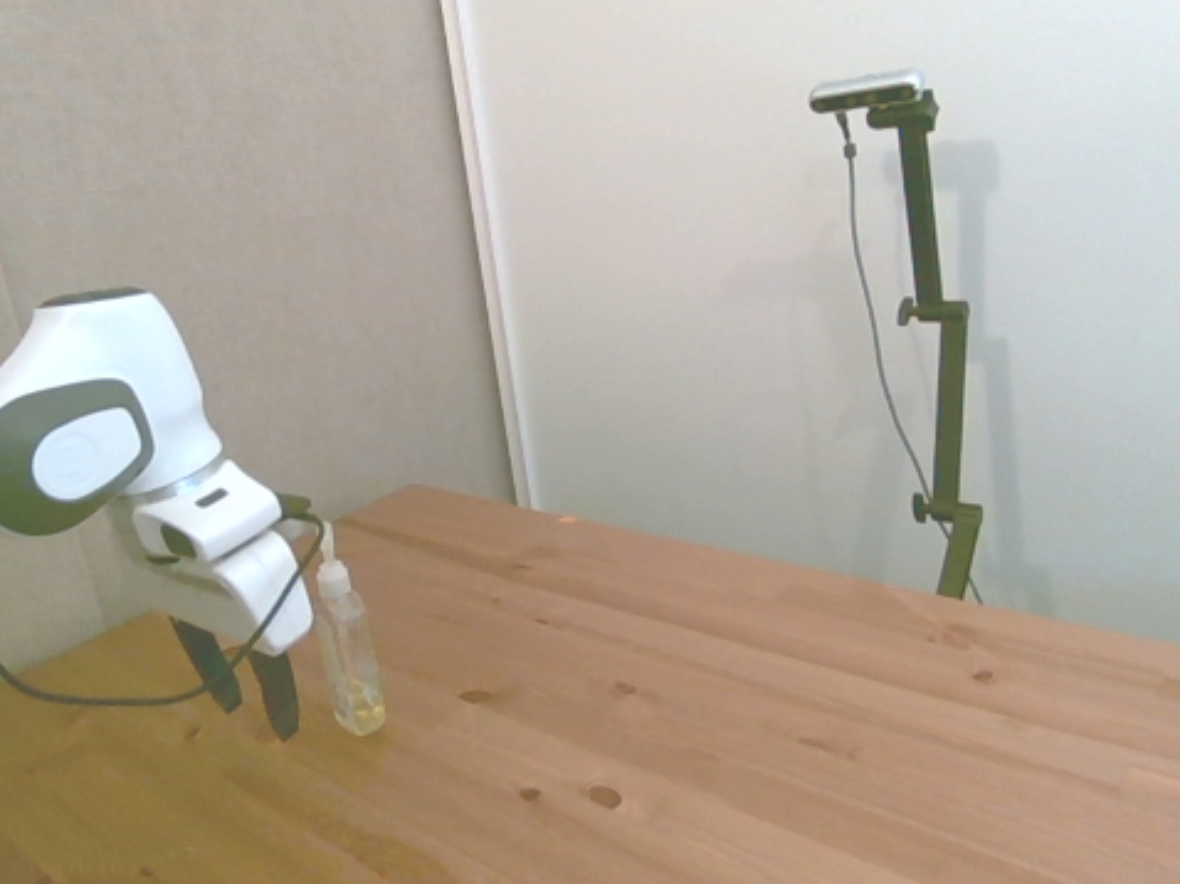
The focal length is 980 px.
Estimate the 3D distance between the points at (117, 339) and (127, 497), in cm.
10.7
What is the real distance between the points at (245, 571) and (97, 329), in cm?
17.9
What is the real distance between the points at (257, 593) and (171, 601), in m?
0.127
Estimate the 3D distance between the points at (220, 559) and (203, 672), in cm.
17.6
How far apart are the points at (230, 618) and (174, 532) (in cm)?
7.8
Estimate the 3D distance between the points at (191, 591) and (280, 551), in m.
0.091
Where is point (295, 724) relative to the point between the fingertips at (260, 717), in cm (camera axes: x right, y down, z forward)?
3.5, -0.6, -3.2
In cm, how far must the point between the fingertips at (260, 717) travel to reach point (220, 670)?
5.1
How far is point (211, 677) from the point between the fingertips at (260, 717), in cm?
5.1
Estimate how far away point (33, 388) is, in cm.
57.3
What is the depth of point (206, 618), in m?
0.699
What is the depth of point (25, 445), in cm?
55.3
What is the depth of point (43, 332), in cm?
60.7
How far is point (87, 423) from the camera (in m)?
0.581
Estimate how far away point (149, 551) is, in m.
0.661
